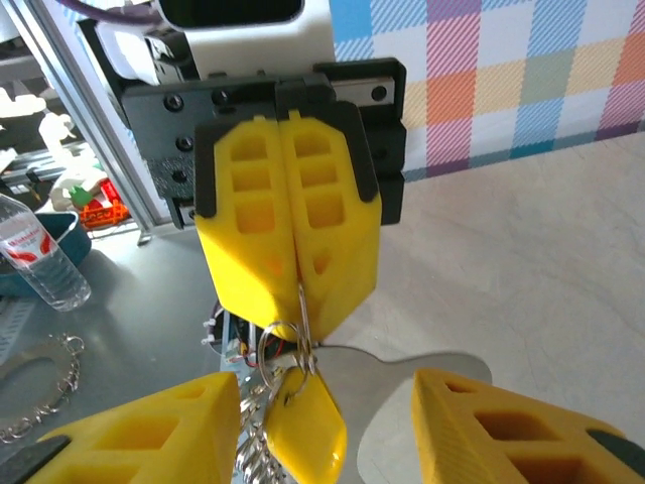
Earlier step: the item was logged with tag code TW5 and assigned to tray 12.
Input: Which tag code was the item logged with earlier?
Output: The item was logged with tag code TW5.
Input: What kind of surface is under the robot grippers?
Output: a smooth grey tabletop
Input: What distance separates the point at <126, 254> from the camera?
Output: 72.4 cm
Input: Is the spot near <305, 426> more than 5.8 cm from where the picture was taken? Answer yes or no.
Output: yes
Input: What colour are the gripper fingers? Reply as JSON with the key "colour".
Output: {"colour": "yellow"}
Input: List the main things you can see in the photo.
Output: robot grippers, metal rings, metal chain, plastic bottle, checked cloth, metal frame
